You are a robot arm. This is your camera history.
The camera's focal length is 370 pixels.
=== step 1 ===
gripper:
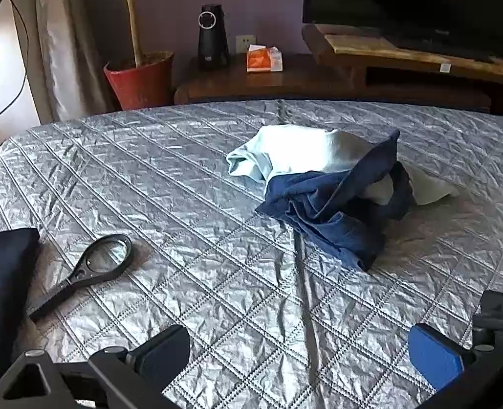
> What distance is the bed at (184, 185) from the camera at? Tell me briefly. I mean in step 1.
Approximately 54.7 cm.
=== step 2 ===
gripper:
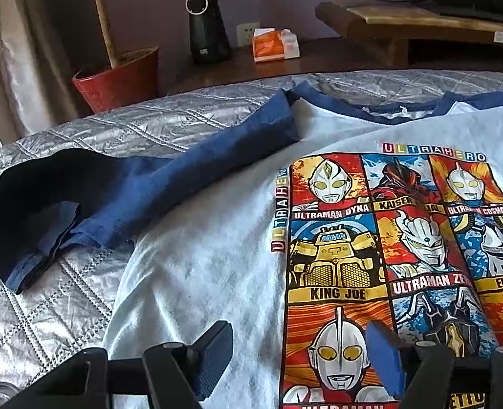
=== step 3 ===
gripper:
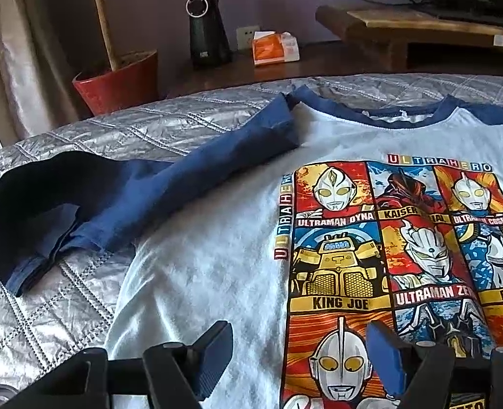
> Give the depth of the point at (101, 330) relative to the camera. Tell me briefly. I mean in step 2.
Roughly 19.2 cm from the viewpoint.
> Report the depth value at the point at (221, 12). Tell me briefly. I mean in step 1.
Estimated at 121.2 cm.
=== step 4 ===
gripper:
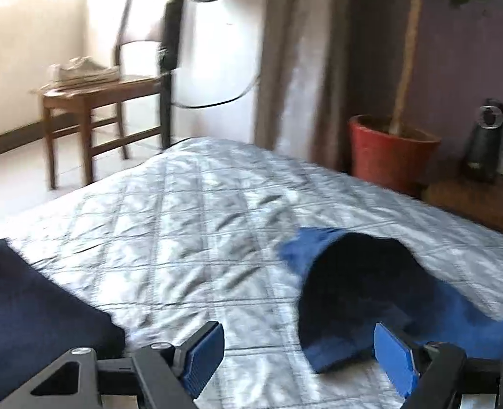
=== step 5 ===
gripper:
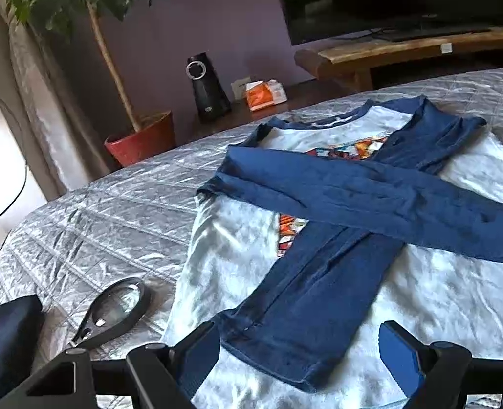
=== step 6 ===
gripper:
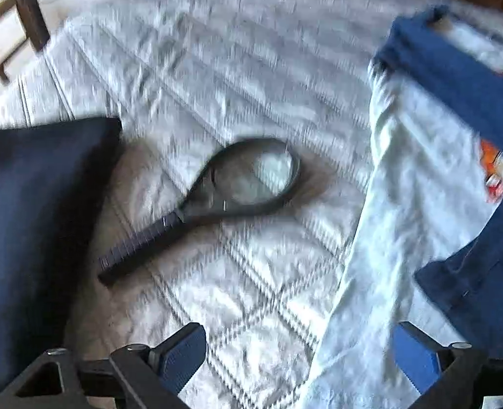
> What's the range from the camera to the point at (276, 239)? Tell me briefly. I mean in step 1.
Its depth is about 45.1 cm.
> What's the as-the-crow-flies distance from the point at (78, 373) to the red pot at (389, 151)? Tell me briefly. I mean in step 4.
About 89.4 cm apart.
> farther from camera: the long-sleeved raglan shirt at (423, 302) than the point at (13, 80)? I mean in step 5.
no
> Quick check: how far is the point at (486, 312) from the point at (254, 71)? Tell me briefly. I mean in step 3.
roughly 89.6 cm
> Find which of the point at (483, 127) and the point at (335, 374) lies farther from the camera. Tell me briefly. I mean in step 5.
The point at (483, 127) sits farther back.
